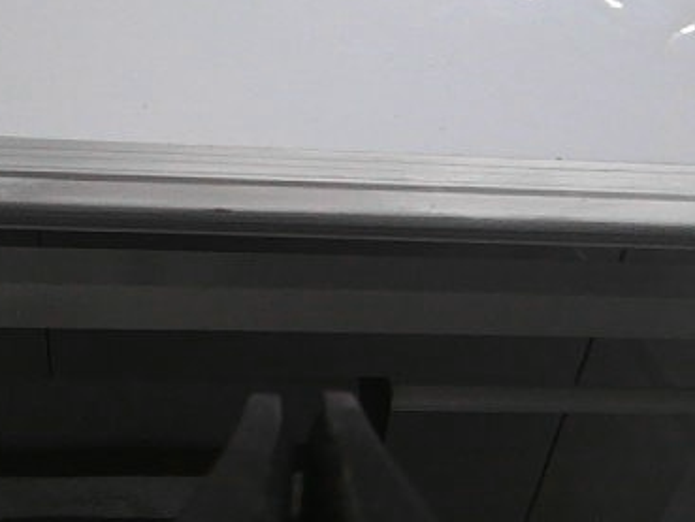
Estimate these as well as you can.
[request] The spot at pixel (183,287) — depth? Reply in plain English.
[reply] Looking through the camera, the spot at pixel (183,287) is about 0.25m away.
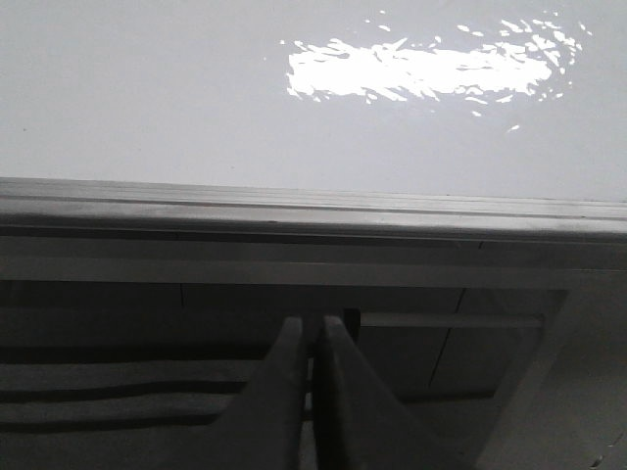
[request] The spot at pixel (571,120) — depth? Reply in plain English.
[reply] Looking through the camera, the spot at pixel (571,120) is about 0.26m away.
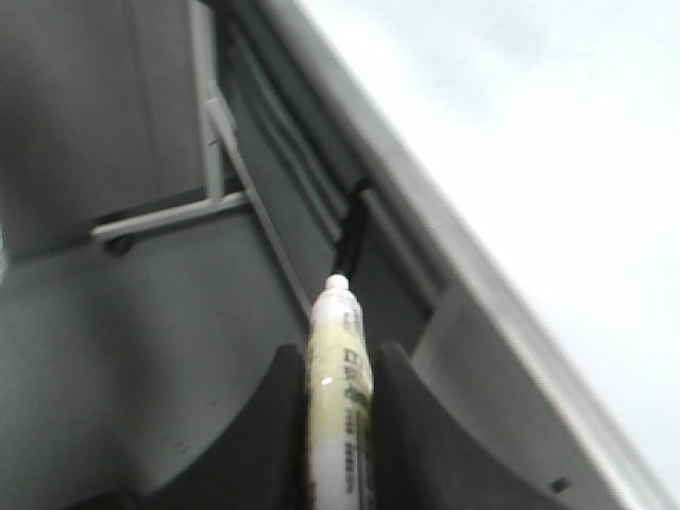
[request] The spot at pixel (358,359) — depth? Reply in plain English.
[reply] Looking through the camera, the spot at pixel (358,359) is about 0.11m away.
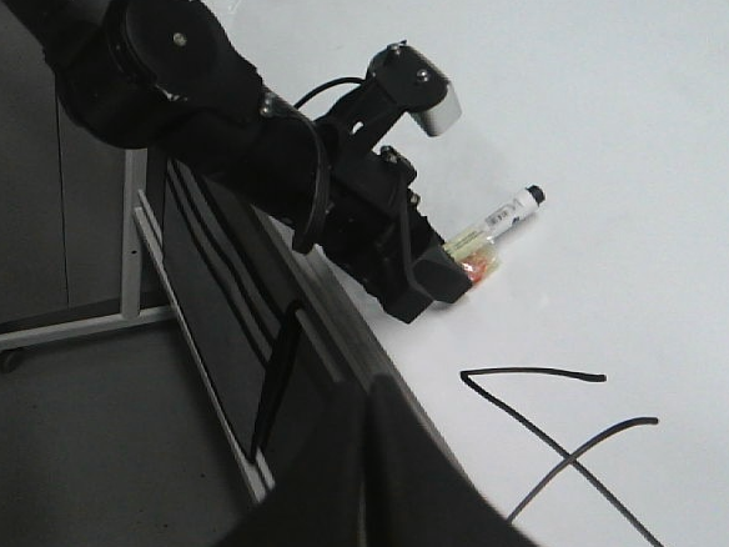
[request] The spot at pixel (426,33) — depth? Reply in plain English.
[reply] Looking through the camera, the spot at pixel (426,33) is about 0.54m away.
